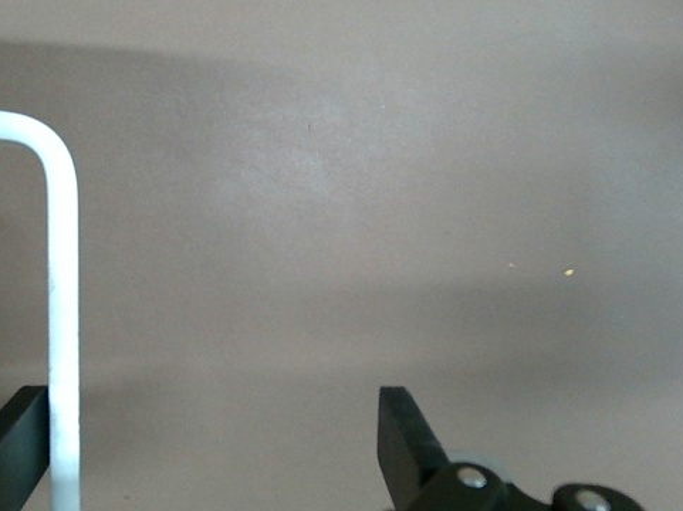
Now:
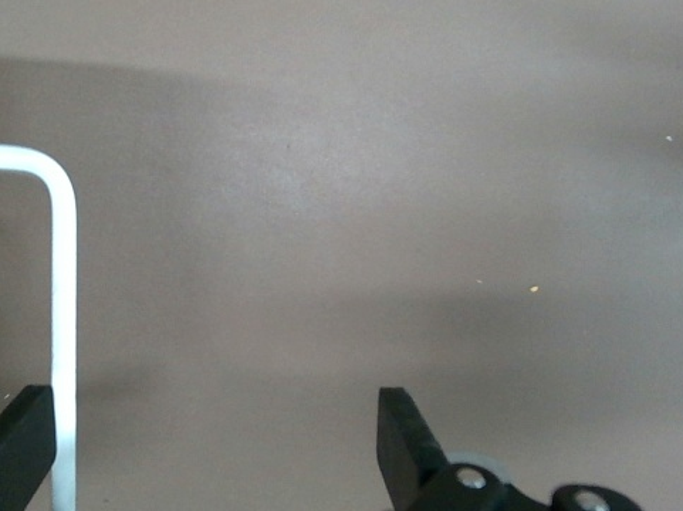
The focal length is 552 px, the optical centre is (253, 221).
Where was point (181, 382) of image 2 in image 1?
[201, 374]
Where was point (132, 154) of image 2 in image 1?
[146, 136]
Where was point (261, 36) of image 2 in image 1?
[279, 9]
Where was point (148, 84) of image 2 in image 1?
[161, 62]
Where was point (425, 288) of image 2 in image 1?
[455, 273]
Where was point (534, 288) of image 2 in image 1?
[569, 272]
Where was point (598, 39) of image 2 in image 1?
[635, 6]
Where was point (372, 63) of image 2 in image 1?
[396, 36]
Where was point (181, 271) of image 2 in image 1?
[199, 258]
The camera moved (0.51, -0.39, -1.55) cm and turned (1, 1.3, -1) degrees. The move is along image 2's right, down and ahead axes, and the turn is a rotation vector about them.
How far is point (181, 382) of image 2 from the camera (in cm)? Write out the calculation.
Same point in image 1: (201, 374)
Lens distortion: small
Without the rotation = (201, 374) rotated by (-1, -1.3, 1) degrees = (185, 384)
Parallax in x = 185 - 181 = 4 px, too small to triangulate
Estimated depth ≈ 31.9 cm
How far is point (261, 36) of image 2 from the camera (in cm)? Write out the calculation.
Same point in image 1: (279, 9)
Lens distortion: small
Without the rotation = (279, 9) rotated by (-1, -1.3, 1) degrees = (270, 21)
Parallax in y = 21 - 36 = -15 px
Pixels from centre = 21 - 221 = -200 px
Depth = (focal length × move down - pixels from centre × move ahead) / parallax = (552 × (-0.39) - (-200) × (-1.55)) / (-15) = (-215.28 - 310) / (-15) = -525.28 / (-15) = 35.0 cm
